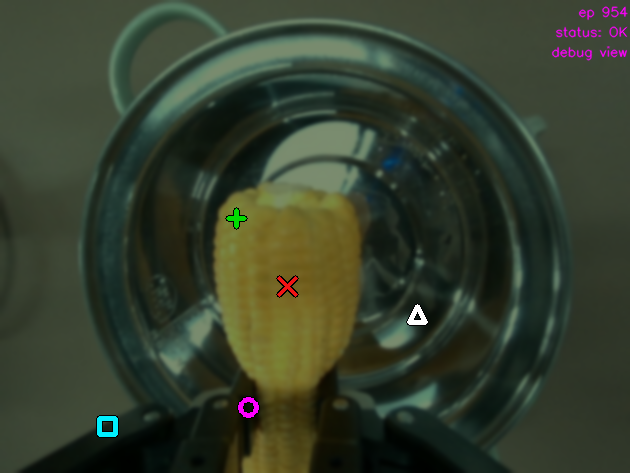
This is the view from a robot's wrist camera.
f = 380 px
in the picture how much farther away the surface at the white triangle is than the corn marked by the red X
That's about 14.3 cm.
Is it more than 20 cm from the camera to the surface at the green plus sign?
no
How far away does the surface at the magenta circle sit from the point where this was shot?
12.7 cm.
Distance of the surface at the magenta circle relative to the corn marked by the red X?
The distance is about 4.3 cm.
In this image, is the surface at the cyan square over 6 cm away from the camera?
yes
